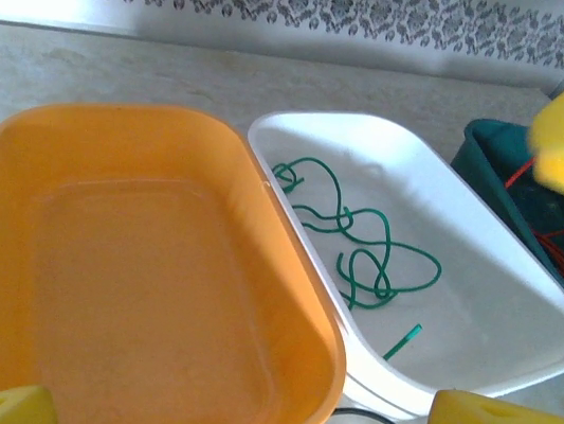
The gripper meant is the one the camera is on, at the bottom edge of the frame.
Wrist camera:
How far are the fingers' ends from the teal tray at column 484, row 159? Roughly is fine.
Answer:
352 millimeters
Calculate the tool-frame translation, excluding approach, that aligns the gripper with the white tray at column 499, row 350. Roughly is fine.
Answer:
right 183 millimeters and down 115 millimeters
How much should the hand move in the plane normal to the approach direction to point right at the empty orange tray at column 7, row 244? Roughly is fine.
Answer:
left 129 millimeters and down 21 millimeters
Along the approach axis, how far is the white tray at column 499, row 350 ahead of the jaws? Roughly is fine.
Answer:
166 millimeters
